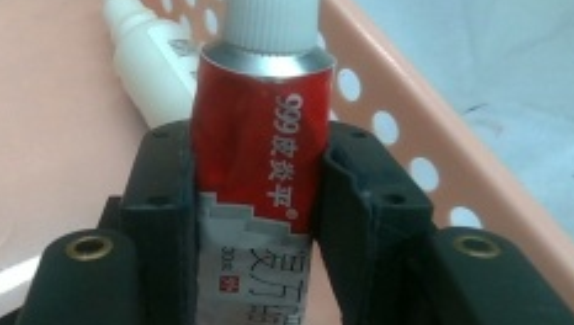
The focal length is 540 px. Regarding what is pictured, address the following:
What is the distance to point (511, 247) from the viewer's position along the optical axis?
8.0 centimetres

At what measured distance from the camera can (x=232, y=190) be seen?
0.094 m

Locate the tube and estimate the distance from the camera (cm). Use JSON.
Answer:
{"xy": [257, 161], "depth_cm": 9.0}

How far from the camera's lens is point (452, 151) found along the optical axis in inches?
4.84

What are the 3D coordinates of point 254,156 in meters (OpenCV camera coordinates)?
(-0.006, -0.001, 0.089)

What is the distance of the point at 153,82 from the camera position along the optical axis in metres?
0.180

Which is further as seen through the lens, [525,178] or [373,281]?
[525,178]

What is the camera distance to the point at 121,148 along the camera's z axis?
193mm

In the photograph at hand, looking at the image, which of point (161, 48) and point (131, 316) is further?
point (161, 48)

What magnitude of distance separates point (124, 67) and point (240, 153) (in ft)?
0.379

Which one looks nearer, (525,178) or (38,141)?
(38,141)

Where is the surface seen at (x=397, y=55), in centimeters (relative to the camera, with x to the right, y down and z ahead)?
(2.5, -2.5, 13.1)

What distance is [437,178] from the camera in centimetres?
12.9

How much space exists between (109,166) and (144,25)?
0.051 metres

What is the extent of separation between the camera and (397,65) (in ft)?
0.424

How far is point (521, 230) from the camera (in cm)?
11.6

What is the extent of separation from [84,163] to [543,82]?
20.5cm

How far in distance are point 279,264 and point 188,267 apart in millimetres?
25
